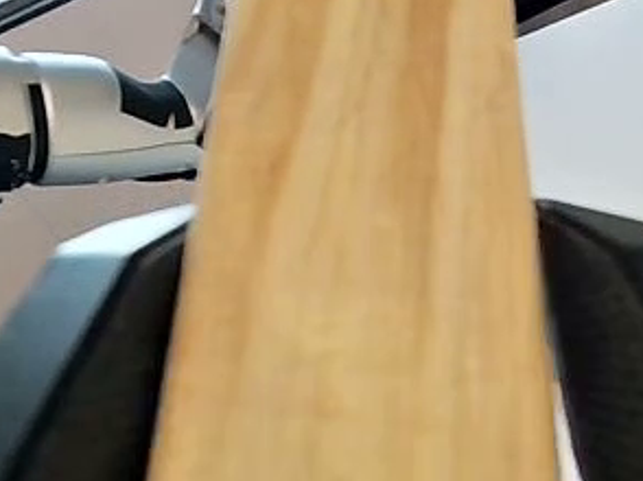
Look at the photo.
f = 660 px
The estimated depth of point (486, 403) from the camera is 7.3 cm.
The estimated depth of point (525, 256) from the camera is 7.9 cm.
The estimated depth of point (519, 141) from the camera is 8.4 cm.
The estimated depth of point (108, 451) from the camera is 6.5 cm.
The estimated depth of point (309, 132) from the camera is 8.5 cm.
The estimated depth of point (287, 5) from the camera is 9.2 cm.
